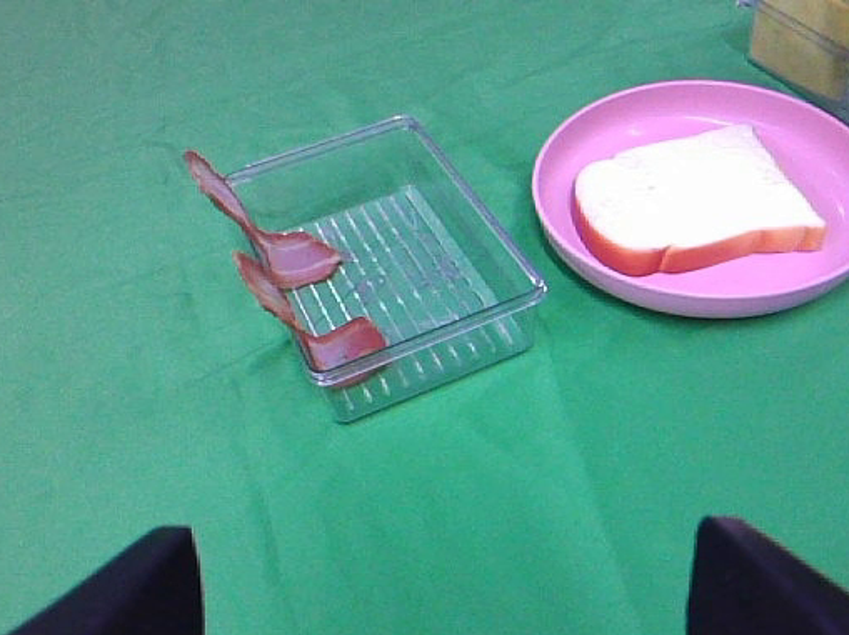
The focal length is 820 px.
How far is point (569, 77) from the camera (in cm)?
64.7
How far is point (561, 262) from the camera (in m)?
0.513
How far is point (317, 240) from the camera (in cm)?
53.9
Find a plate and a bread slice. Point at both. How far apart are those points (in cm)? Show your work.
Plate: at (829, 162), depth: about 52.8 cm
Bread slice: at (699, 200), depth: about 49.8 cm
Difference across the image: about 9.6 cm
Depth difference = 52.8 - 49.8 = 3.0 cm
Straight-line distance = sqrt(difference across the image^2 + depth difference^2) = sqrt(9.6^2 + 3.0^2) = 10.1 cm
